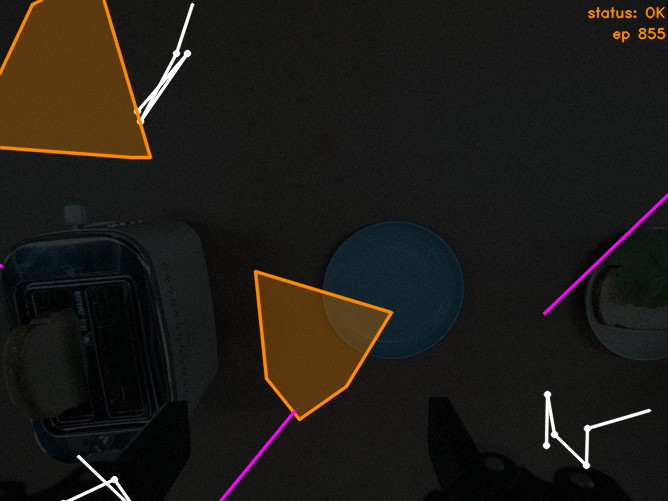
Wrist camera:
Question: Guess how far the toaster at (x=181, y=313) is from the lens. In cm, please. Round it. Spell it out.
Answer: forty-five centimetres

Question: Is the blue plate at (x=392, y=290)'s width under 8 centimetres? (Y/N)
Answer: N

